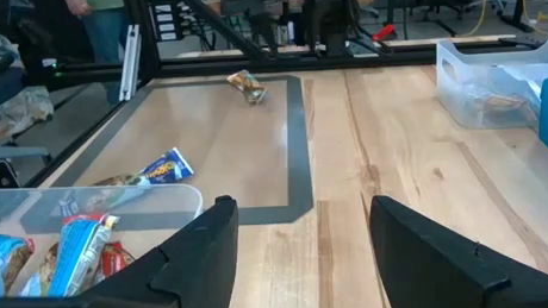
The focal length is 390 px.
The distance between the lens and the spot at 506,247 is 12 inches.
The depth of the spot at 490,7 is 201 inches.
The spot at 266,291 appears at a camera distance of 11 inches.
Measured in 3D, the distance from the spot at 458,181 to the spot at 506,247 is 4 inches.
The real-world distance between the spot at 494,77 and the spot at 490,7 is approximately 223 inches.
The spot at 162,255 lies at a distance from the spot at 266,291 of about 9 inches.
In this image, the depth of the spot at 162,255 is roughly 3 inches.
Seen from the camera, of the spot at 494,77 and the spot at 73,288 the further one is the spot at 494,77.
